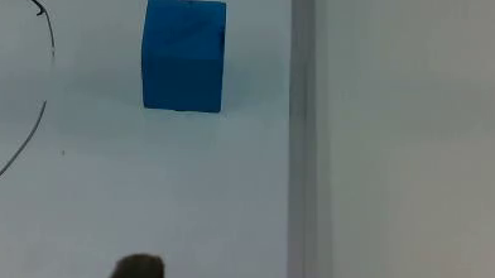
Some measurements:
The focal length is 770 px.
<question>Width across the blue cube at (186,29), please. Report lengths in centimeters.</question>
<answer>It measures about 4.7 centimeters.</answer>
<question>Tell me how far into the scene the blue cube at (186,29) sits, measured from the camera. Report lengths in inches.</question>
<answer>17.9 inches or so.</answer>
